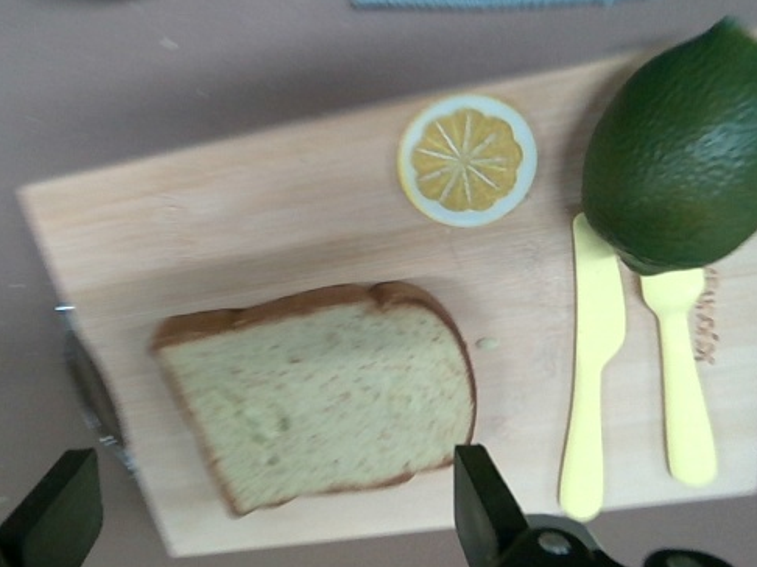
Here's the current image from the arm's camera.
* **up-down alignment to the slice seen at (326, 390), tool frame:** Down by 2.9 cm.
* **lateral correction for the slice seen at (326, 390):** Right.
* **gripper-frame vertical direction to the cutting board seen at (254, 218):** Up.
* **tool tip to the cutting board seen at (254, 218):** 13.4 cm.
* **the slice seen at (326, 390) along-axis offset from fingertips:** 12.4 cm.
